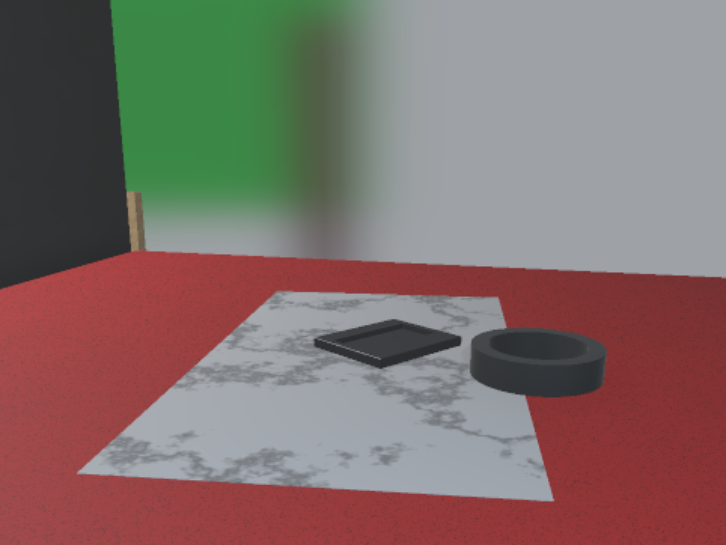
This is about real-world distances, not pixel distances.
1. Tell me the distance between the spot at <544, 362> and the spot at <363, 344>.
17.3cm
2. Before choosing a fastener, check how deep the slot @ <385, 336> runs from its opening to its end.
0.5cm
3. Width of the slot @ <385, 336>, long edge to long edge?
4.2cm
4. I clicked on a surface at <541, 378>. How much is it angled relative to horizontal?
90°
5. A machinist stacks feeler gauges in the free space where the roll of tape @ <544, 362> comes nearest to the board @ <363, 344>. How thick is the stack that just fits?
4.0cm
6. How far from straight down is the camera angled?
79°
